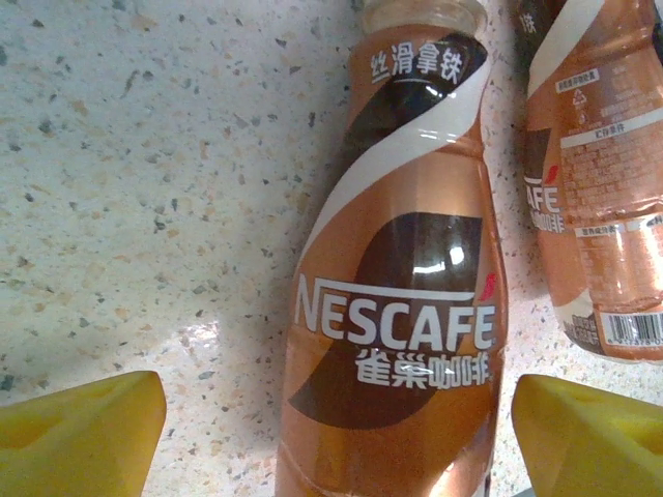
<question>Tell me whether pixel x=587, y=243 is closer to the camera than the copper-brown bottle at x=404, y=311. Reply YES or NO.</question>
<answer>NO</answer>
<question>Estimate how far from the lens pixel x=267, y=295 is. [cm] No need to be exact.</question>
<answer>12 cm</answer>
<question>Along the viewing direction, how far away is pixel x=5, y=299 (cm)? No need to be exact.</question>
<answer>9 cm</answer>
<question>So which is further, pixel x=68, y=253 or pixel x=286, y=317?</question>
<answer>Pixel x=286, y=317</answer>
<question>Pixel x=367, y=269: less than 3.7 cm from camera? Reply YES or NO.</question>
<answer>NO</answer>
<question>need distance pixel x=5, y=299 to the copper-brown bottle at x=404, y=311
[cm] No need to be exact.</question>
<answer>9 cm</answer>
